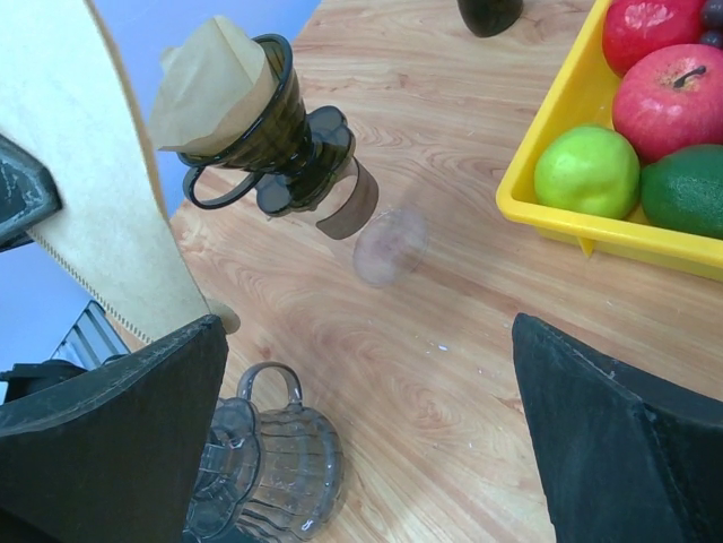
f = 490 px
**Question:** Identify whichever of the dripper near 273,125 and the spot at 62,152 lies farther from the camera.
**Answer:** I'd go with the dripper near 273,125.

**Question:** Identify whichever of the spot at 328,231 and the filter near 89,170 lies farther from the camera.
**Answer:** I'd go with the spot at 328,231.

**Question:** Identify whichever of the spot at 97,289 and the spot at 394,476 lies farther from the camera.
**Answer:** I'd go with the spot at 394,476.

